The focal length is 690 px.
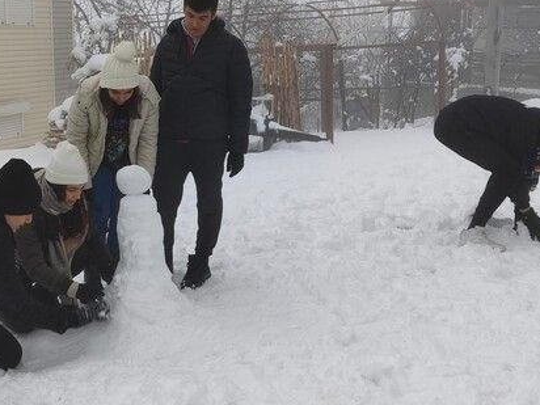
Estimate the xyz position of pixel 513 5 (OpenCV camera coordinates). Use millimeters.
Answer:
(7665, -6243, 22150)

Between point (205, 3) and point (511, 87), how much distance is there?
1886 cm

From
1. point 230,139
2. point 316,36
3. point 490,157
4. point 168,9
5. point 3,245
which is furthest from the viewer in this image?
point 316,36

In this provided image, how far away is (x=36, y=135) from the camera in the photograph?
11.7 m

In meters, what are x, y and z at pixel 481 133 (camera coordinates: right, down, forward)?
(1.46, -0.49, 4.87)

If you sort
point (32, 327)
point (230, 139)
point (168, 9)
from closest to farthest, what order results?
point (32, 327) < point (230, 139) < point (168, 9)

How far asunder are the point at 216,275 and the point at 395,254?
49.0 inches

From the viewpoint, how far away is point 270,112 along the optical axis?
10.9 metres

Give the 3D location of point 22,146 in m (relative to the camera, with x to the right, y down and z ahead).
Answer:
(-4.22, -0.96, 11.38)

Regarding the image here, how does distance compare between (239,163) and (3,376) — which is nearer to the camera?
(3,376)

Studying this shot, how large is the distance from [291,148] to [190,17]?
647 cm

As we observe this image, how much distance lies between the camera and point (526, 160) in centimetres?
478

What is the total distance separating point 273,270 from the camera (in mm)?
4536

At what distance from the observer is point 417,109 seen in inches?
681

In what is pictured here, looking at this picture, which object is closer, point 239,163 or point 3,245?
point 3,245

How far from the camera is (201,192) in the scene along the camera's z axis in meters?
4.04

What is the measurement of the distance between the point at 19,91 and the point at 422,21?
400 inches

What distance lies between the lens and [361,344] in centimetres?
341

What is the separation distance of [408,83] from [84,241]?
13.2m

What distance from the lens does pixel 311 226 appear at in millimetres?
5534

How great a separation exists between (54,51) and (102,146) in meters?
8.65

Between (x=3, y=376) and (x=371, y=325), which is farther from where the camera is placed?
(x=371, y=325)

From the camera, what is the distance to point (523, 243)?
487cm
